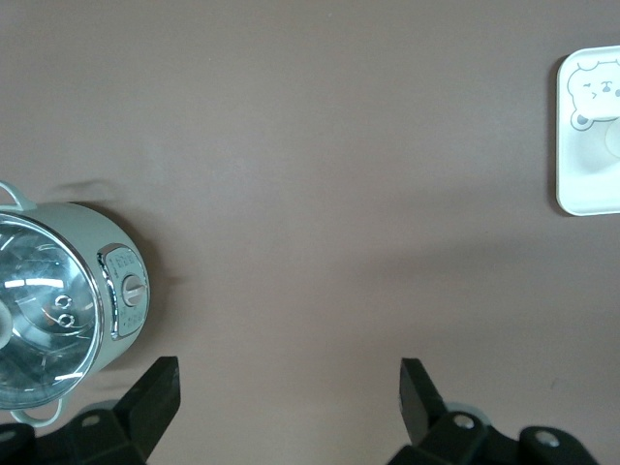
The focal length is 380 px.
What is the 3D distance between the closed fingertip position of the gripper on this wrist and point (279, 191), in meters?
0.399

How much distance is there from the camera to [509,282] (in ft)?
1.789

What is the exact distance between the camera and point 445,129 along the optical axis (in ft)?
1.710

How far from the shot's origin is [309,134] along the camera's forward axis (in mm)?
528

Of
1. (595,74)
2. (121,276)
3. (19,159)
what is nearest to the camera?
(121,276)

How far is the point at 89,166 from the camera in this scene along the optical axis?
0.545 meters

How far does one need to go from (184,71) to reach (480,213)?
464 mm

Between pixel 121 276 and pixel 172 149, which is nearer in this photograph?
pixel 121 276

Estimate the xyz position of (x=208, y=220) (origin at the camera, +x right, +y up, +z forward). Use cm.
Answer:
(-15.3, 2.4, 54.9)

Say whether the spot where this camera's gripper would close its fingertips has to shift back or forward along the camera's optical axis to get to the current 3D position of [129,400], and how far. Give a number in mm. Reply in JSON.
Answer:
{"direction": "back", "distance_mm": 45}

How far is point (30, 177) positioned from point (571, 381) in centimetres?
86.3

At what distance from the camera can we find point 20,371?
46.2 centimetres

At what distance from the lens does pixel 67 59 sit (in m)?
0.526

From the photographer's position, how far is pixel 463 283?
0.548 meters

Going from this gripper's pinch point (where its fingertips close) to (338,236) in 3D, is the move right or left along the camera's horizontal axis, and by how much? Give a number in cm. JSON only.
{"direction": "right", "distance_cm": 4.7}

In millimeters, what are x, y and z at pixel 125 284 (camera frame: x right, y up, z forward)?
(-235, -60, 468)

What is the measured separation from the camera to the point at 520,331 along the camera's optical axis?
21.83 inches

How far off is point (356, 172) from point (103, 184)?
0.370 metres

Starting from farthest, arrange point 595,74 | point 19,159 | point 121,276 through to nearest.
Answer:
1. point 19,159
2. point 595,74
3. point 121,276

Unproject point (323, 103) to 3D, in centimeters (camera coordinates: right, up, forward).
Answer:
(1.4, 18.6, 52.2)

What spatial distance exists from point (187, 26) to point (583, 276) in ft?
2.185

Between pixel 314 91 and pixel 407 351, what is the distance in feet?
1.318

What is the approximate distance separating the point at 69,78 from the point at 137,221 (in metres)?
0.221

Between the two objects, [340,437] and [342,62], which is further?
[340,437]

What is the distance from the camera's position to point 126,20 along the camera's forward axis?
0.517 meters

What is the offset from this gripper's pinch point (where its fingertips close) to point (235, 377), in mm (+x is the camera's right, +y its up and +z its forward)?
(-109, -156, 416)
